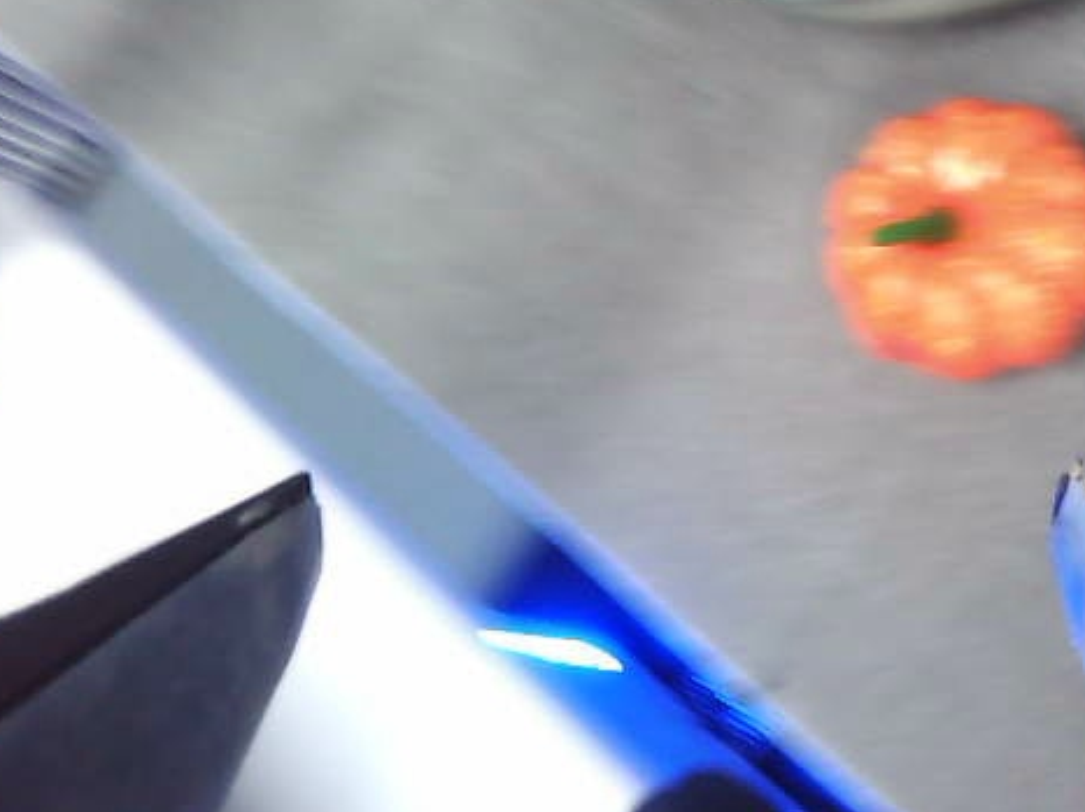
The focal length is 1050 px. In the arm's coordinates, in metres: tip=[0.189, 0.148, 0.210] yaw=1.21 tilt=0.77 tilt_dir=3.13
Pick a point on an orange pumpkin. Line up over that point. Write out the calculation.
Orange pumpkin: pixel (976, 254)
Going straight down, the gripper lands at: (892, 603)
Error right in the picture ≈ 0.034 m
Error up in the picture ≈ 0.090 m
Picture right, in the arm's axes = (cos(yaw), sin(yaw)) = (cos(1.21), sin(1.21)) = (0.353, 0.936)
Picture up, in the arm's axes = (-sin(yaw), cos(yaw)) = (-0.936, 0.353)
Move = error right * picture right + error up * picture up = 0.034 * (0.353, 0.936) + 0.090 * (-0.936, 0.353) = (-0.072, 0.064) m
New position = tip + move = (0.189, 0.148) + (-0.072, 0.064) = (0.117, 0.212) m
Distance to move = sqrt((-0.072)^2 + 0.064^2) = 0.096 m
Lined up already (within 0.02 m)? 0.096 >= 0.02, so no
